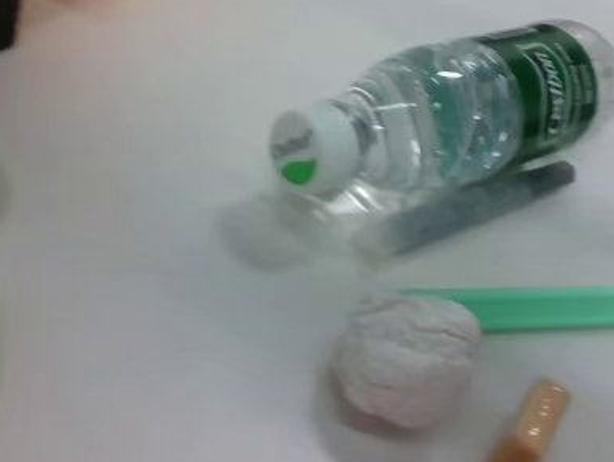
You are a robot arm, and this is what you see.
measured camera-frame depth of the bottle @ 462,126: 373 mm
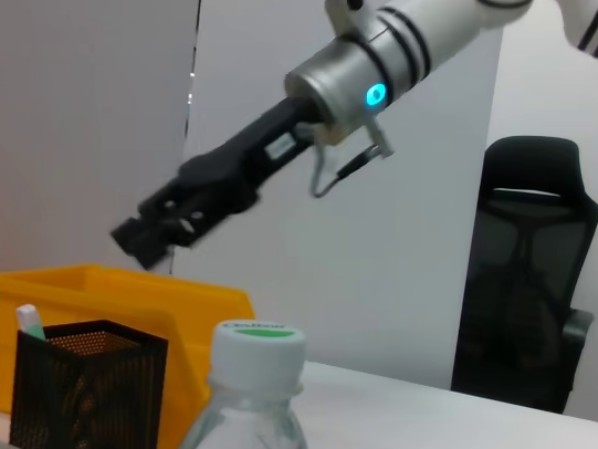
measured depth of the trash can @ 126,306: 523 mm
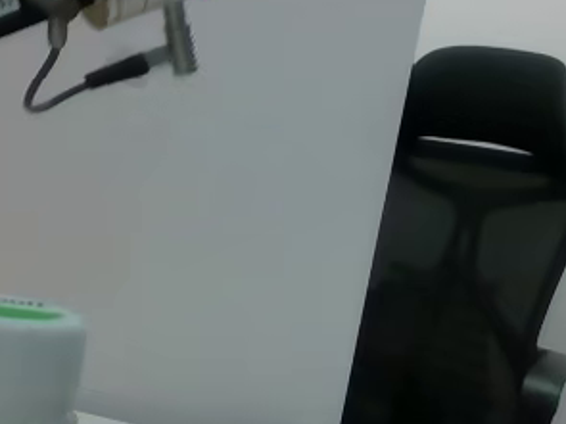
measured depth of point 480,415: 2167 mm
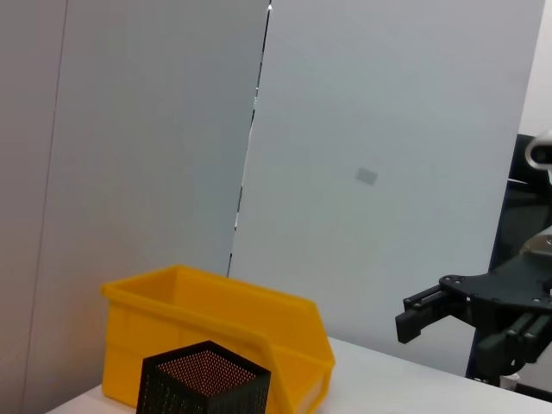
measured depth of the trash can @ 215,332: 474 mm
